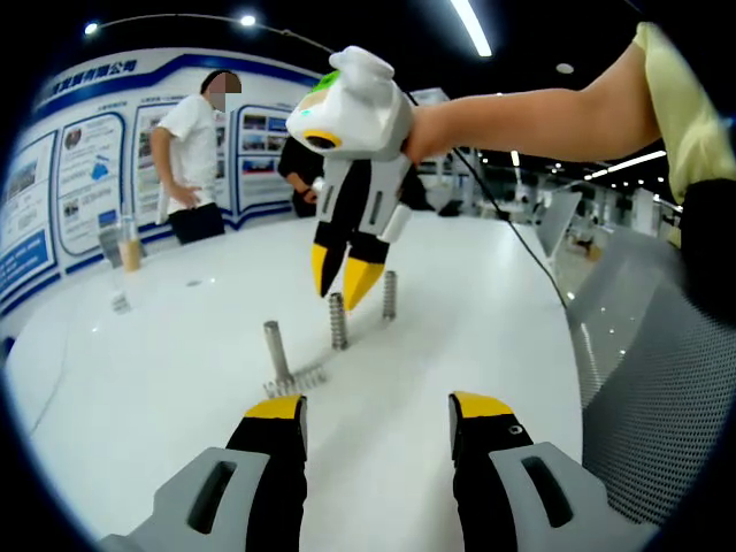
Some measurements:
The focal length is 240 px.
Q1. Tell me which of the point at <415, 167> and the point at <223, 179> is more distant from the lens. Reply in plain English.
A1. I think the point at <223, 179>.

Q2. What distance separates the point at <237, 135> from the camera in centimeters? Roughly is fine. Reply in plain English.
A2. It's about 170 centimetres away.

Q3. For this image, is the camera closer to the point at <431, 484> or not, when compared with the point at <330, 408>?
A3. yes

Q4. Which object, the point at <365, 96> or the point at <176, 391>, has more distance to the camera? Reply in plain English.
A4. I think the point at <176, 391>.

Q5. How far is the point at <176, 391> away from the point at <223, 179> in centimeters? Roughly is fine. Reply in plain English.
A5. That's roughly 222 centimetres.

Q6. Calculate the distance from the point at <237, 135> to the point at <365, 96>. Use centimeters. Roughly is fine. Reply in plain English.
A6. Looks like 237 centimetres.

